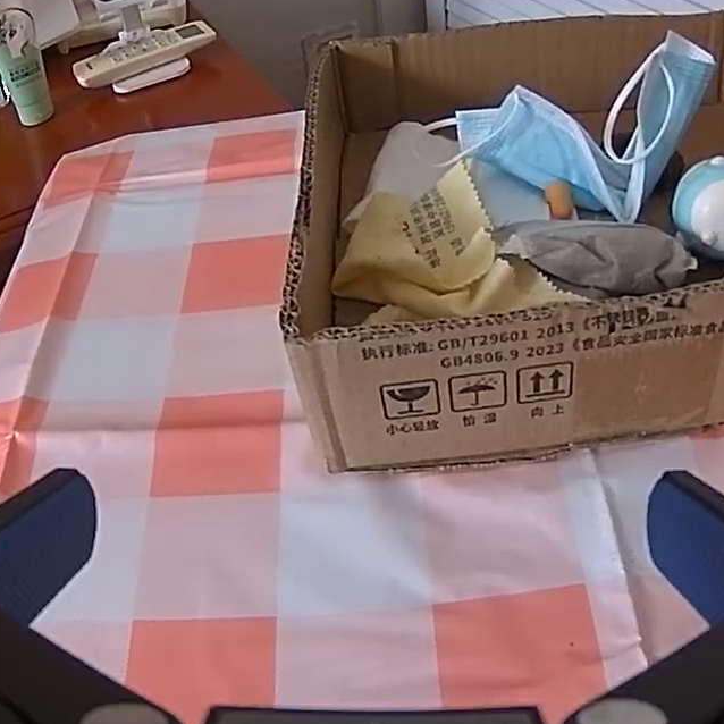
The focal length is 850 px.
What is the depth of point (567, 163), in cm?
40.6
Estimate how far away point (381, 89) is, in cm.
48.9
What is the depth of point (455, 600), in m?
0.284
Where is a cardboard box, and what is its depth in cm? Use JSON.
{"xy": [429, 393], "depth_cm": 29.8}
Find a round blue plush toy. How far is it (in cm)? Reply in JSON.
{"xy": [720, 203], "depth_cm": 34.6}
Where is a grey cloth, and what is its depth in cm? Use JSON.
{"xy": [587, 254], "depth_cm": 33.7}
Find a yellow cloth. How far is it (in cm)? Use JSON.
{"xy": [423, 259], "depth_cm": 37.9}
